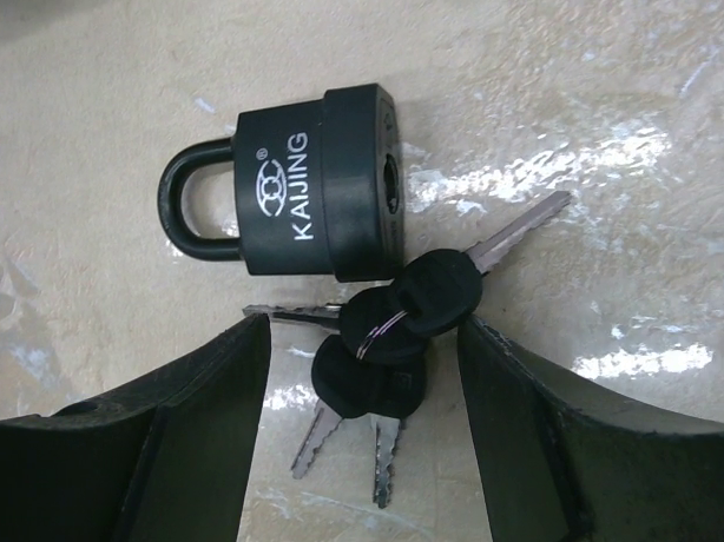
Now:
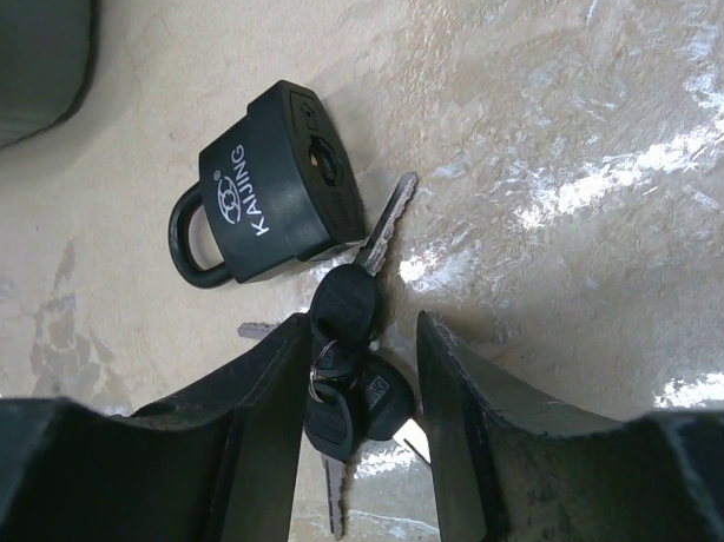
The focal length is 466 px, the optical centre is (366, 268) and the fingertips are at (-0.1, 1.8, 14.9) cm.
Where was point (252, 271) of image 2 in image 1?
[276, 270]
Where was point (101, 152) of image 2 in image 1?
[62, 42]
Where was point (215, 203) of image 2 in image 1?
[251, 184]
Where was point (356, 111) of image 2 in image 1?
[423, 102]
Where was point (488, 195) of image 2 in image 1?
[543, 229]
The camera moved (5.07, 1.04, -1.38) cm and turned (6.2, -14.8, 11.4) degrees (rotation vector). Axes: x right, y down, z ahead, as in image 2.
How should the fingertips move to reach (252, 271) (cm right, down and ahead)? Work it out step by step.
Match in image 1: (276, 270)
Lens distortion: small
Corrected for the turn = (276, 270) rotated by (-6.2, 14.8, -11.4) degrees = (404, 326)
Disparity in x = 404 - 252 = 152 px
Pixels from centre = 404 - 366 = 38 px
Depth = (focal length * move right - pixels from centre * move ahead) / disparity = (466 * 5.07 - 38 * (-1.38)) / 152 = (2362.62 - (-52.44)) / 152 = 2415.06 / 152 = 15.9 cm
Right of the camera = (x - centre x) * depth / focal length = (252 - 366) * 15.9 / 466 = -3.9 cm
Down from the camera = (y - centre y) * depth / focal length = (271 - 268) * 15.9 / 466 = 0.1 cm
From the fingertips = (right, down, depth) - fingertips = (-3.9, 0.1, 15.9) - (-0.1, 1.8, 14.9) = (-3.8, -1.7, 1.0) cm
Between the fingers? no
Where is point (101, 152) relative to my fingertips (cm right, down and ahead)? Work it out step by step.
Match in image 1: (62, 42)
Lens distortion: small
Corrected for the turn = (62, 42) rotated by (-6.2, 14.8, -11.4) degrees = (192, 167)
Disparity in x = 192 - 101 = 91 px
Pixels from centre = 192 - 366 = -174 px
Depth = (focal length * move right - pixels from centre * move ahead) / disparity = (466 * 5.07 - (-174) * (-1.38)) / 91 = (2362.62 - 240.12) / 91 = 2122.5 / 91 = 23.3 cm
Right of the camera: about -13.4 cm
Down from the camera: about -5.9 cm
From the fingertips = (right, down, depth) - fingertips = (-13.4, -5.9, 23.3) - (-0.1, 1.8, 14.9) = (-13.3, -7.7, 8.4) cm
Between the fingers? no
